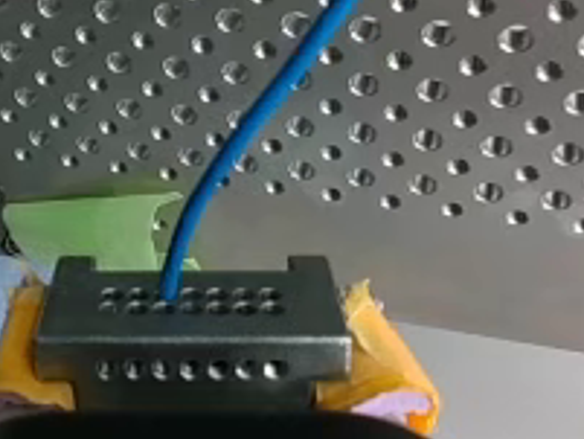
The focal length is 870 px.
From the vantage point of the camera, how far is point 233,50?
0.888ft

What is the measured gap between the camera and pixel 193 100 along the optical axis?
0.29m

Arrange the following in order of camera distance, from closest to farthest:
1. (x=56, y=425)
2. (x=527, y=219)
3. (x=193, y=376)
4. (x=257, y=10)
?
1. (x=56, y=425)
2. (x=193, y=376)
3. (x=257, y=10)
4. (x=527, y=219)

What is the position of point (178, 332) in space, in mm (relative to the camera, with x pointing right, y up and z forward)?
(-15, -15, 112)

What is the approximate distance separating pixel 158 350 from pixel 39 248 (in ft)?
0.86

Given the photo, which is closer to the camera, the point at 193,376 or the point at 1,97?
the point at 193,376

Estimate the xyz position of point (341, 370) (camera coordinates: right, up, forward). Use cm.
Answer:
(0.6, -1.9, 11.5)

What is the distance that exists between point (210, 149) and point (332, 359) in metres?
0.20

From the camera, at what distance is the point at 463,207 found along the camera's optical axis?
302 millimetres

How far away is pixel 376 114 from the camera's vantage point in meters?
0.28

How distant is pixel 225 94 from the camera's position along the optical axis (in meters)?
0.28

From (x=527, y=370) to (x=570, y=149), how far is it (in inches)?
5.88

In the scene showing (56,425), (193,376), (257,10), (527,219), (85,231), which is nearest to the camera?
(56,425)

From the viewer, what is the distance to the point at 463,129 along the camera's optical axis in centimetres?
27.6

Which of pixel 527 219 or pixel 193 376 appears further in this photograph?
pixel 527 219

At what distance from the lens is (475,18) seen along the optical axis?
24.7cm

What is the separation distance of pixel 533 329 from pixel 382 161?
0.321 ft

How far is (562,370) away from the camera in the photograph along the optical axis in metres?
0.39

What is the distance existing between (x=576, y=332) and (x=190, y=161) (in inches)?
6.07

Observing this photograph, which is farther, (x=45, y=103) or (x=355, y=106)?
(x=45, y=103)

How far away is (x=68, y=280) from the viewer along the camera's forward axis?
12.1 centimetres

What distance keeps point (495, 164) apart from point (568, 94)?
0.110 feet

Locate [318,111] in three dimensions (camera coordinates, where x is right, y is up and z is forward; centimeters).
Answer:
(0.8, 3.4, 28.3)
